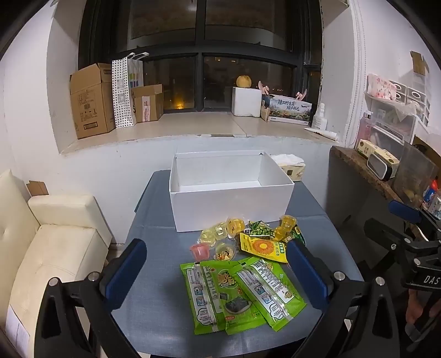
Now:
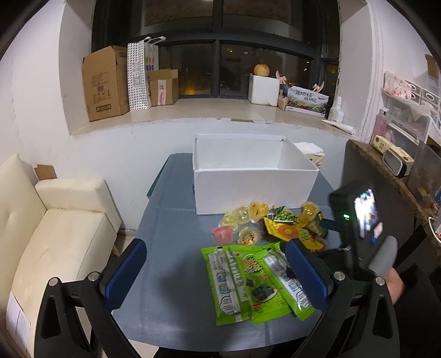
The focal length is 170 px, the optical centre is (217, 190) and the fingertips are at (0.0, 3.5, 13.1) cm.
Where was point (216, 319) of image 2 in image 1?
[194, 329]
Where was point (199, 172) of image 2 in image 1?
[175, 194]
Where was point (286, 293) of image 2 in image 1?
[259, 305]
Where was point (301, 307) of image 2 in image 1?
[275, 318]
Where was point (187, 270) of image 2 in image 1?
[168, 283]
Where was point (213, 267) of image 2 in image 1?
[191, 282]
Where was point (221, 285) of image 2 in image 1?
[198, 298]
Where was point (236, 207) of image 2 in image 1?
[213, 224]
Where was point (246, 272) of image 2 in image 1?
[221, 286]
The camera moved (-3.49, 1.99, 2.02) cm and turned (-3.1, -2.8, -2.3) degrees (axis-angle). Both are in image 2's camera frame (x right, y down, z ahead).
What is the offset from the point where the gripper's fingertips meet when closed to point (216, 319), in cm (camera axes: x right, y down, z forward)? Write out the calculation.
Same point in image 1: (194, 329)
Lens distortion: too large to triangulate
Estimated depth ≈ 20.5 cm
Right of the camera ≈ -0.1 cm
Down from the camera ≈ 19.7 cm
Offset = (right, down, depth) − fingertips = (-0.1, 19.7, 20.5) − (0.0, 3.5, 13.1) = (-0.1, 16.2, 7.4) cm
Between the fingers? no
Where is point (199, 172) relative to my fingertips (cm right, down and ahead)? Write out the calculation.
Same point in image 1: (175, 194)
Lens distortion: too large to triangulate
Estimated depth ≈ 31.4 cm
Right of the camera = (x − centre x) × depth / focal length = (199 − 217) × 31.4 / 170 = -3.3 cm
Down from the camera = (y − centre y) × depth / focal length = (172 − 190) × 31.4 / 170 = -3.3 cm
Offset = (right, down, depth) − fingertips = (-3.3, -3.3, 31.4) − (0.0, 3.5, 13.1) = (-3.3, -6.8, 18.3) cm
Between the fingers? no
